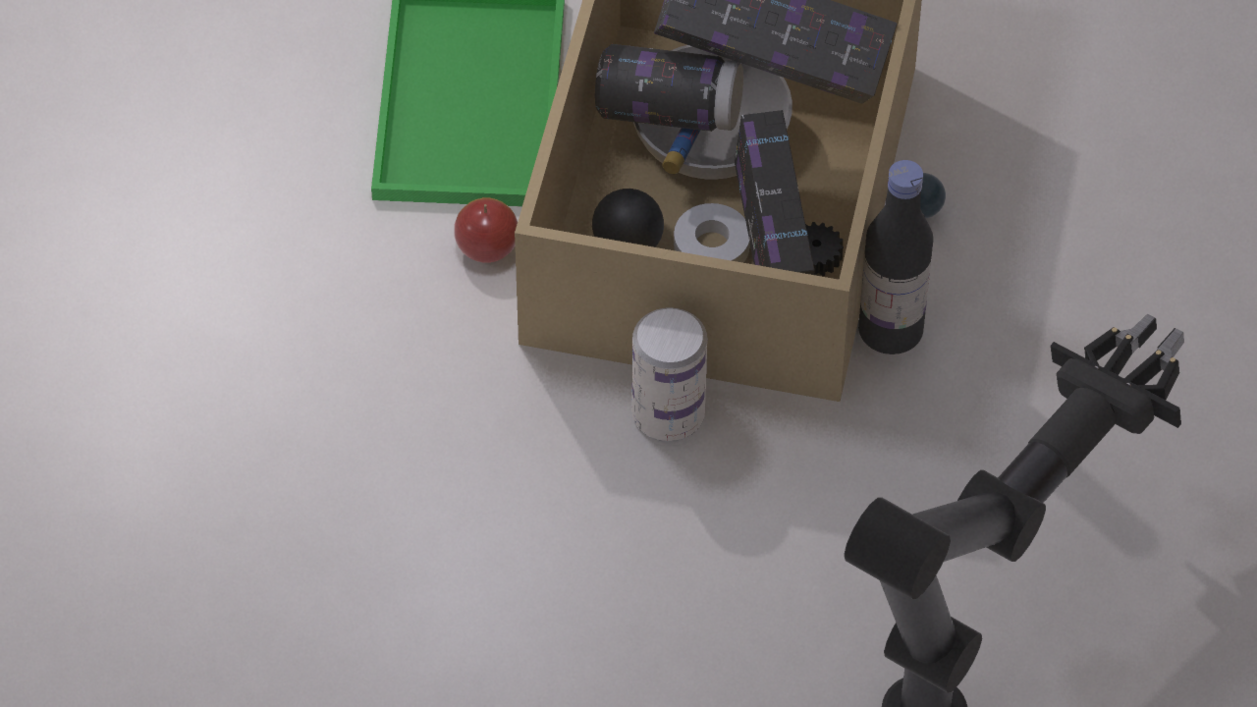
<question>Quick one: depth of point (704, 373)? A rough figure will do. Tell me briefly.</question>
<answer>By my estimate, point (704, 373) is 3.6 metres from the camera.</answer>
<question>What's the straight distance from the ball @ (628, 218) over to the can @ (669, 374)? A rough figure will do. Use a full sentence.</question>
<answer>distance from the ball @ (628, 218) to the can @ (669, 374) is roughly 0.2 metres</answer>
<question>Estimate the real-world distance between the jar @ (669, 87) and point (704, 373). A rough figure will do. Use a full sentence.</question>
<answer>The straight-line distance between the jar @ (669, 87) and point (704, 373) is 0.3 metres.</answer>
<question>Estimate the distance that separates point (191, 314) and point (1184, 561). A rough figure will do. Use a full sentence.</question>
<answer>The real-world distance between point (191, 314) and point (1184, 561) is approximately 0.9 metres.</answer>
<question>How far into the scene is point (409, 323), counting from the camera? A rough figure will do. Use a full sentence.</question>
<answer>From the viewpoint of this photo, point (409, 323) is 3.7 metres away.</answer>
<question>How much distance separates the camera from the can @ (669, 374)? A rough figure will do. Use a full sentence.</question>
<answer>The z-distance from the camera to the can @ (669, 374) is 3.5 metres.</answer>
